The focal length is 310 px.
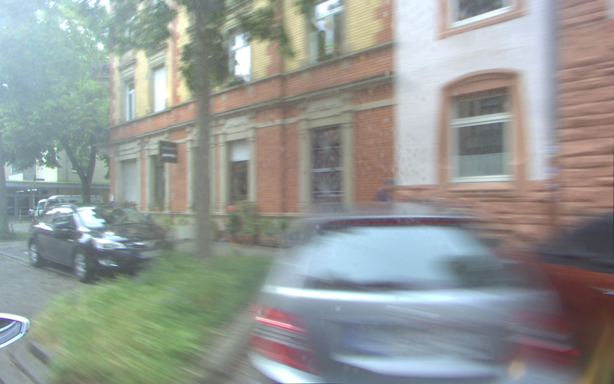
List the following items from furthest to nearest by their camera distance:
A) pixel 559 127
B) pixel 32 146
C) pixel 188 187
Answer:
pixel 32 146 → pixel 188 187 → pixel 559 127

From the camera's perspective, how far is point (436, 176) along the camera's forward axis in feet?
23.6

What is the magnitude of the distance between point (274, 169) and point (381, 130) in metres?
3.52

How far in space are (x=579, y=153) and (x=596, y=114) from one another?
68 centimetres

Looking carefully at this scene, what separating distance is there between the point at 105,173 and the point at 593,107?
40.8m

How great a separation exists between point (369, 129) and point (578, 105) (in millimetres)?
4127

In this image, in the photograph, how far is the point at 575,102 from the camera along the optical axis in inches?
223

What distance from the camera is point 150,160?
14.1m

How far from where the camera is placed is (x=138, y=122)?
48.5 ft

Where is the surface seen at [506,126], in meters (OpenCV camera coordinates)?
(4.37, -1.51, 6.89)

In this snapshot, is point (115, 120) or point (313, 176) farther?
point (115, 120)

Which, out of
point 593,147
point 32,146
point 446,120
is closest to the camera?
point 593,147

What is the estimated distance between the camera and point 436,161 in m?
7.20

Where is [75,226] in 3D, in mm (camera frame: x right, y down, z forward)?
(-4700, 554, 6376)

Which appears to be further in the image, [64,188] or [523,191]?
[64,188]

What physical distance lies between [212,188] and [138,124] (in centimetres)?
1206

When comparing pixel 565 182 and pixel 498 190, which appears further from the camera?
pixel 498 190

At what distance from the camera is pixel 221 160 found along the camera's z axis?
438 inches

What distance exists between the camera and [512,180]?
6595 mm

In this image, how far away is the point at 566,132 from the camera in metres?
5.74

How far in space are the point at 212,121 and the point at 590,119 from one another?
6.52 m

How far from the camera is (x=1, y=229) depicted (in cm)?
1298

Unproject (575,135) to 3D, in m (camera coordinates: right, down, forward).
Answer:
(4.83, -1.07, 5.65)
